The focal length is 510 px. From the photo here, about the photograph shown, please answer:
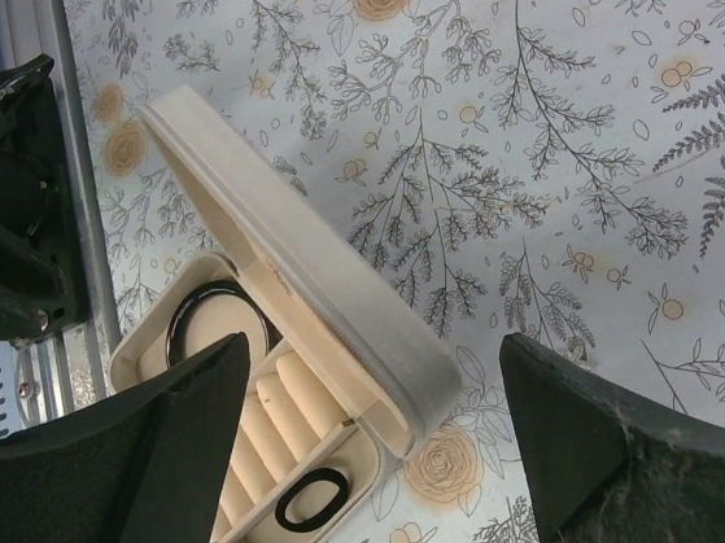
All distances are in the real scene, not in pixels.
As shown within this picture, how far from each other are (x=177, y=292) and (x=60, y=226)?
12.4 cm

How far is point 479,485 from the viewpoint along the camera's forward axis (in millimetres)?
234

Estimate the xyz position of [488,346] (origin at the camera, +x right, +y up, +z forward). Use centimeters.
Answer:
(6.0, -3.6, 24.2)

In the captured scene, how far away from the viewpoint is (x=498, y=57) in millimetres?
260

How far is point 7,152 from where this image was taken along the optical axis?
345 mm

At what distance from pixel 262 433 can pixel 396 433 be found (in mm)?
71

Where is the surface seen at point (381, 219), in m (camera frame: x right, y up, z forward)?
(0.011, 0.028, 0.272)

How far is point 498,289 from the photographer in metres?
0.244

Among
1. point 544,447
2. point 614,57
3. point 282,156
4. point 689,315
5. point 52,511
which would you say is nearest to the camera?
point 52,511

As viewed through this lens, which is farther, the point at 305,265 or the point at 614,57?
the point at 614,57

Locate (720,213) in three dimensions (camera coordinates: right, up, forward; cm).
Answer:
(15.4, 2.5, 21.2)

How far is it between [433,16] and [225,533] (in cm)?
29.2

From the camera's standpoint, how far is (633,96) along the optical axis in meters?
0.232

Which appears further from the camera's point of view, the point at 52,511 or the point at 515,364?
the point at 515,364

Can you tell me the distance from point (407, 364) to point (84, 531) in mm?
88

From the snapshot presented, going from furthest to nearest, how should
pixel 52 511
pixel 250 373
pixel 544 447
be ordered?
pixel 250 373 → pixel 544 447 → pixel 52 511

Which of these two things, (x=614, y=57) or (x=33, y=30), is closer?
(x=614, y=57)

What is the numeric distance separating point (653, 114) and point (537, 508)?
7.61 inches

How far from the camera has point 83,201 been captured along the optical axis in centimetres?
36.0

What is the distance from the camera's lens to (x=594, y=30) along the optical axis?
24.3 centimetres

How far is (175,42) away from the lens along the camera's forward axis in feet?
1.144

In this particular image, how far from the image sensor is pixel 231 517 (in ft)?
0.820

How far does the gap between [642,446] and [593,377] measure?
3.8 centimetres
